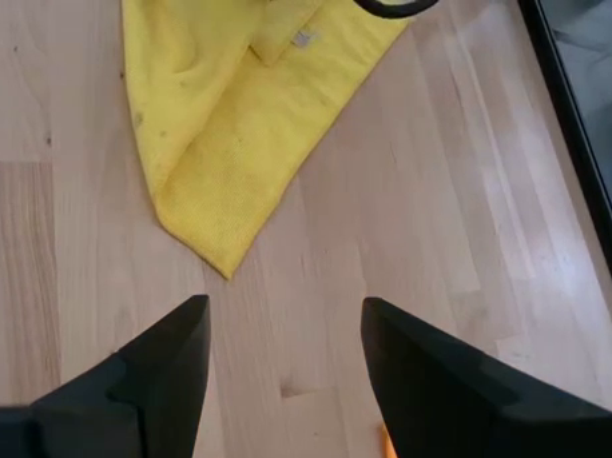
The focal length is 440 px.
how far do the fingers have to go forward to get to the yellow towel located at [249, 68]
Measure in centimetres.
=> 30.2 cm ahead.
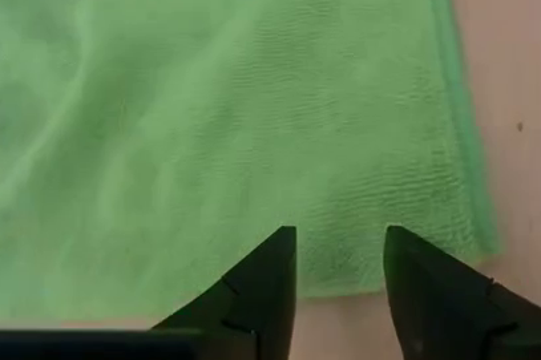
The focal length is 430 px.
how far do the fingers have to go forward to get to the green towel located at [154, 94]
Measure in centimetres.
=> 6.6 cm ahead.
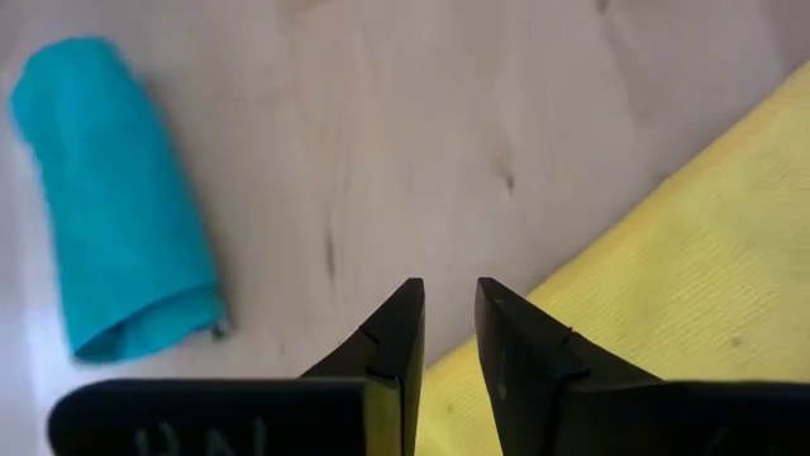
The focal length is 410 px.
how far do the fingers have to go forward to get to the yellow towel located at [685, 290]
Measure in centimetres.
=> 2.6 cm ahead.
